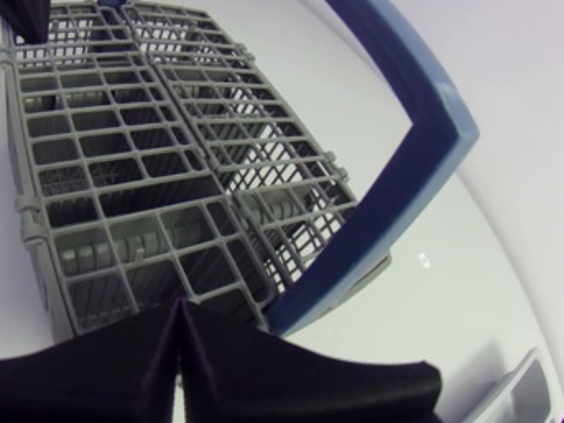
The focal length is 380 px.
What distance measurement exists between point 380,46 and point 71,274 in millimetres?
113

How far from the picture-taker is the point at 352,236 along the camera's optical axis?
92 millimetres

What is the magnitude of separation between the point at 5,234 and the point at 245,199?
0.555ft

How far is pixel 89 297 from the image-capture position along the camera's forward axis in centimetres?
10.9

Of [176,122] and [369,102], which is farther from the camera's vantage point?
[369,102]

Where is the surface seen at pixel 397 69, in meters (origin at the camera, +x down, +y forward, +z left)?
(-0.028, 0.069, -0.024)

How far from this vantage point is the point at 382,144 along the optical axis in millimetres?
523

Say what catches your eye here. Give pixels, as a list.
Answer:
- basket [150, 147]

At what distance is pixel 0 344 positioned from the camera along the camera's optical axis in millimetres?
159

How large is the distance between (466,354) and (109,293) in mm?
393

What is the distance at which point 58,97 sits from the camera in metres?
0.141

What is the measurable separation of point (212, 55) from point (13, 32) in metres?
0.112

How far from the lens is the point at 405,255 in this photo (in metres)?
0.396

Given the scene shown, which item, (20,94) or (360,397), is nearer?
(360,397)

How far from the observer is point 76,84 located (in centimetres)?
14.8

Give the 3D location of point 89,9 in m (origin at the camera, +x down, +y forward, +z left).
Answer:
(-0.125, 0.180, 0.109)

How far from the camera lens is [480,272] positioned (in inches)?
18.78

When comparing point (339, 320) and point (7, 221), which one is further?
point (339, 320)
